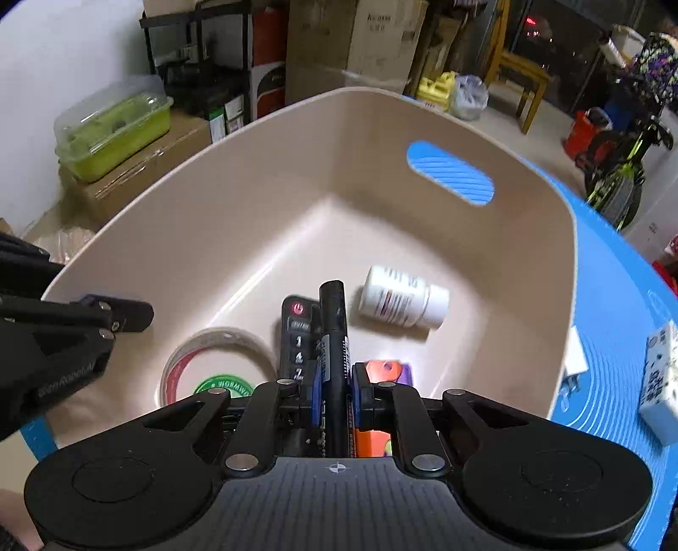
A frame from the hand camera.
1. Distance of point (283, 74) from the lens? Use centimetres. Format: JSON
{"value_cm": 87.2}
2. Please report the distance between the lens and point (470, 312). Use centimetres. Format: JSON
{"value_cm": 25.9}
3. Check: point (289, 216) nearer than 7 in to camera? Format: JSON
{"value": false}
